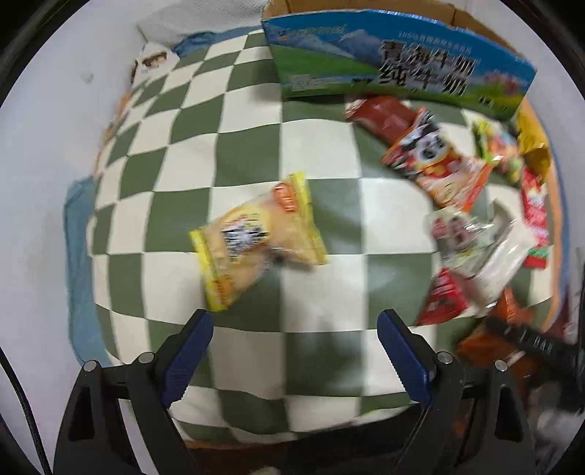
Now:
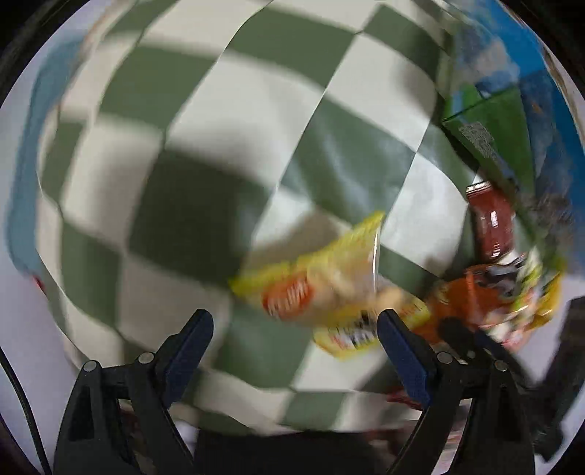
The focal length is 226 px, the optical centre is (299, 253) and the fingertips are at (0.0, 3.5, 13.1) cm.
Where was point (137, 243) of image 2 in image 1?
[149, 244]
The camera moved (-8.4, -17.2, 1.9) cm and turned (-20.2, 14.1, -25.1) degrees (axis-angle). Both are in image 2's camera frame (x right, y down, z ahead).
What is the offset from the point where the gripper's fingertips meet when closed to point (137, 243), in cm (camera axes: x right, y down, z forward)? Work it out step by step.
Same point in image 1: (149, 244)
Lens distortion: too large to triangulate
Estimated depth ≈ 15.2 cm
Right of the camera ≈ -13.4 cm
Down from the camera ≈ -0.8 cm
From the fingertips = (right, down, depth) − fingertips = (-13.4, -0.8, 15.2) − (0.0, 3.5, 13.1) = (-13.4, -4.3, 2.1) cm
Between the fingers? no
